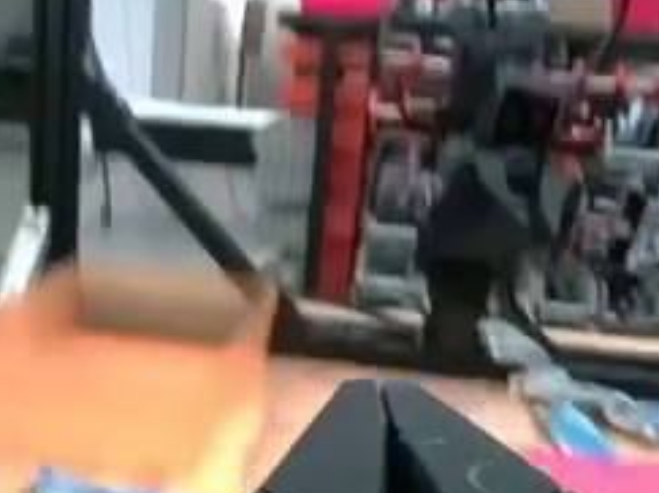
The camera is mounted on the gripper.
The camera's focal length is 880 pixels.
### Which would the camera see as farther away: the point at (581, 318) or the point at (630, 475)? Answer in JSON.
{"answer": "point at (581, 318)"}

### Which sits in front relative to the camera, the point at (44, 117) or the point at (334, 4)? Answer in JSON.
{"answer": "point at (44, 117)"}

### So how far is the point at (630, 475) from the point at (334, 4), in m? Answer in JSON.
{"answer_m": 2.38}

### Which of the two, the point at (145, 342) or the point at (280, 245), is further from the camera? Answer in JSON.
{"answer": "point at (280, 245)"}

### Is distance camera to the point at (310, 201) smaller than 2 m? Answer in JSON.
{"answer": false}

